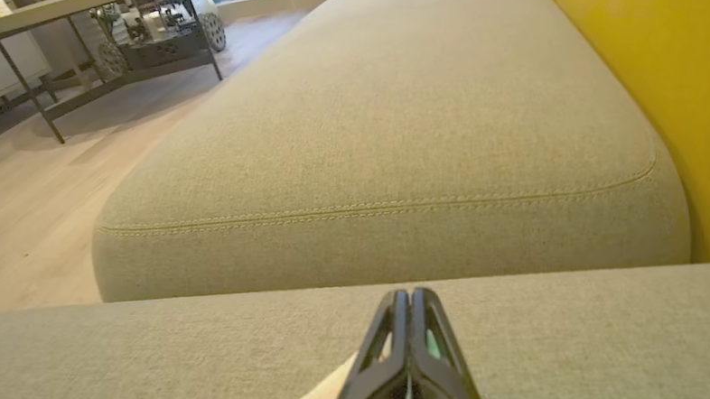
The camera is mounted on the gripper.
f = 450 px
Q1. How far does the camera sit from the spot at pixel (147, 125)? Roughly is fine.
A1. About 187 centimetres

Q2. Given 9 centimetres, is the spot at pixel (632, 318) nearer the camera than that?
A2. No

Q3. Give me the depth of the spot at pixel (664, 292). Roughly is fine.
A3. About 15 centimetres

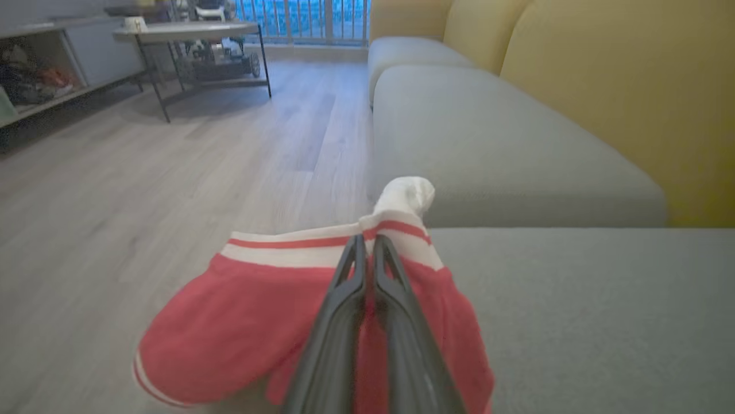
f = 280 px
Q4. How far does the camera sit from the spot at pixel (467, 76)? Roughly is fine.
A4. About 115 centimetres

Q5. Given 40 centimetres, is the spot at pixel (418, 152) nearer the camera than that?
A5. No

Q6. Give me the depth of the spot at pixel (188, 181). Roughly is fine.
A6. About 113 centimetres

